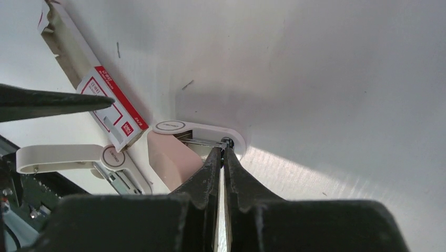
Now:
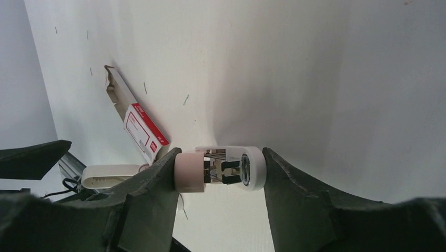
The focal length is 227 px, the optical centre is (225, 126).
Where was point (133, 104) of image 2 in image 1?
[96, 68]
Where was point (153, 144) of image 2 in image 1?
[128, 126]
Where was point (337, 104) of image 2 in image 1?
[378, 142]
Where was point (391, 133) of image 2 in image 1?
[417, 176]
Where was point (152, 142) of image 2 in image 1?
[126, 122]
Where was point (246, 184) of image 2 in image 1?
hidden
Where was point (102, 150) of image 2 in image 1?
hidden
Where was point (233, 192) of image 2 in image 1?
hidden
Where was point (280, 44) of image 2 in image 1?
[339, 67]
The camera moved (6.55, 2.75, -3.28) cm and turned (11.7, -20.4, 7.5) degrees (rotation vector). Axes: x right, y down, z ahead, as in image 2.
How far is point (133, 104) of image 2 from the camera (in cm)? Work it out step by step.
In image 1: (96, 68)
Lens distortion: small
Without the rotation = (96, 68) rotated by (-11.7, 20.4, -7.5) degrees = (187, 130)
Shift in x = 187 - 133 = 54 px
Pixels from centre = 187 - 225 = -38 px
Depth = (focal length * move right - pixels from centre * move ahead) / shift = (227 * 6.55 - (-38) * (-3.28)) / 54 = (1486.85 - 124.64) / 54 = 1362.21 / 54 = 25.2 cm
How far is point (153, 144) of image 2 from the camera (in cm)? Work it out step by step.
In image 1: (128, 126)
Lens distortion: small
Without the rotation = (128, 126) rotated by (-11.7, 20.4, -7.5) degrees = (217, 178)
Shift in x = 217 - 153 = 64 px
Pixels from centre = 217 - 225 = -8 px
Depth = (focal length * move right - pixels from centre * move ahead) / shift = (227 * 6.55 - (-8) * (-3.28)) / 64 = (1486.85 - 26.24) / 64 = 1460.61 / 64 = 22.8 cm
